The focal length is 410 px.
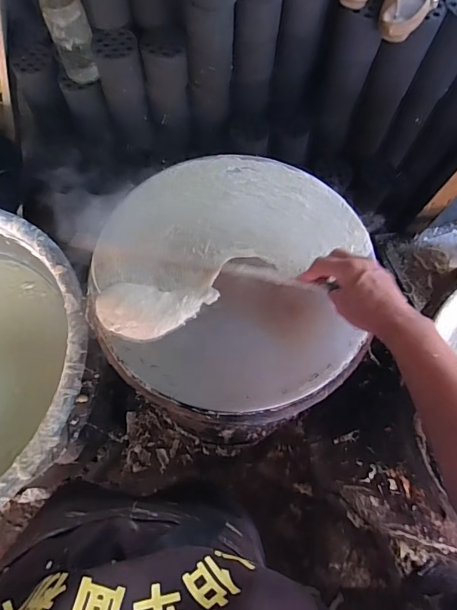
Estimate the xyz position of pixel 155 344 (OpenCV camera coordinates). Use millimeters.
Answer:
(-90, 49, 500)

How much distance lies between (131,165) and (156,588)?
98.1 cm

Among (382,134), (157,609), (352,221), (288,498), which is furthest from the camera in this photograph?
(288,498)

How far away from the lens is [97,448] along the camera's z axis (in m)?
1.08

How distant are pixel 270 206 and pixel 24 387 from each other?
53.3cm

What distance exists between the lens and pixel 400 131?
104.9 centimetres

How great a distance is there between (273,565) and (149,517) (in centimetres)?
95.3

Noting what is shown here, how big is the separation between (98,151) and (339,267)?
0.82 metres

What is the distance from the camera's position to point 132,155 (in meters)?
1.02

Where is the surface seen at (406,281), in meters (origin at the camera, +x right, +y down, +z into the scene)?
(0.471, -0.062, 1.082)

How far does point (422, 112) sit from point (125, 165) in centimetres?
75.3

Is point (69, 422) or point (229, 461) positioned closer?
point (69, 422)

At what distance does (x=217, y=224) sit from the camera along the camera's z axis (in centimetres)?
55.6

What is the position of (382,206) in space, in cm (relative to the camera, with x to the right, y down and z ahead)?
(48.1, -30.8, 127.7)

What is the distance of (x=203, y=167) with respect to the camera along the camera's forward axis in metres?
0.61

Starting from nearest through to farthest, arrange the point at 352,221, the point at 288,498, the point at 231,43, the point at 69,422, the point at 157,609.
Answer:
the point at 157,609
the point at 352,221
the point at 69,422
the point at 231,43
the point at 288,498

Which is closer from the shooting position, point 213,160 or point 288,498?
point 213,160

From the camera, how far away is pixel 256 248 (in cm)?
54.7

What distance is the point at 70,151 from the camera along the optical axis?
104.8 cm

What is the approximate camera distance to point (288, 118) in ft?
3.42

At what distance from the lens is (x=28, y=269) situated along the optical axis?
0.81m

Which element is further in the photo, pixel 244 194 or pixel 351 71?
pixel 351 71

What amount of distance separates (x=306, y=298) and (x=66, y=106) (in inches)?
33.13
